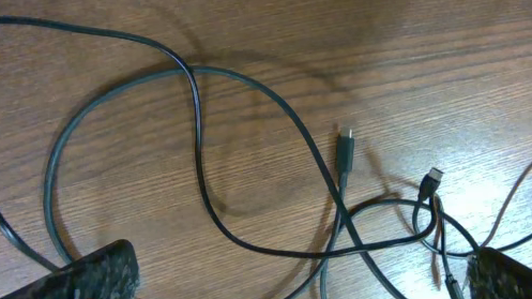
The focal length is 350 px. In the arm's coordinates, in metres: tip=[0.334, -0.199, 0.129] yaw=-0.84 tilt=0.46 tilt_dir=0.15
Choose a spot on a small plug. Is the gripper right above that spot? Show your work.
Small plug: pixel (455, 290)
Where the gripper would land: (255, 175)
Offset right in the picture ≈ 0.161 m
Offset up in the picture ≈ -0.102 m
Picture right, in the arm's axes = (cos(yaw), sin(yaw)) = (cos(-0.84), sin(-0.84)) = (0.667, -0.745)
Picture up, in the arm's axes = (-sin(yaw), cos(yaw)) = (0.745, 0.667)
Move = offset right * picture right + offset up * picture up = 0.161 * (0.667, -0.745) + (-0.102) * (0.745, 0.667) = (0.031, -0.188) m
Target = tip + move = (0.334, -0.199) + (0.031, -0.188) = (0.365, -0.387) m
Length of the move = sqrt(0.031^2 + (-0.188)^2) = 0.191 m
Lined up (within 0.02 m)? 0.191 >= 0.02, so no
